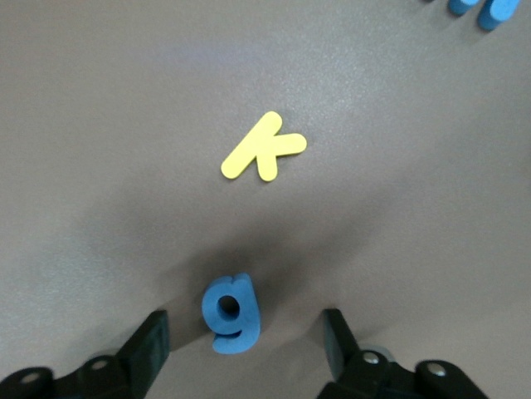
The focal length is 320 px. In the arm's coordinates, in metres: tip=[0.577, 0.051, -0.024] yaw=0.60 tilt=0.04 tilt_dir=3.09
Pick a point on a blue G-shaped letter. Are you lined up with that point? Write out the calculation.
Blue G-shaped letter: at (236, 328)
Spot straight below the gripper: (246, 317)
Offset right in the image ≈ -0.002 m
Offset up in the image ≈ 0.005 m (as if seen from straight overhead; perspective puts the point's pixel below the landing spot)
Image right, in the arm's axes = (cos(yaw), sin(yaw)) = (cos(0.60), sin(0.60)) = (0.825, 0.565)
Image up, in the arm's axes = (-sin(yaw), cos(yaw)) = (-0.565, 0.825)
Move = offset right · image right + offset up · image up = -0.002 · (0.825, 0.565) + 0.005 · (-0.565, 0.825) = (-0.004, 0.003) m
New position = tip + move = (0.577, 0.051) + (-0.004, 0.003) = (0.573, 0.054) m
Distance to move = √((-0.004)² + 0.003²) = 0.005 m
Lined up (within 0.02 m)? 0.005 < 0.02, so yes
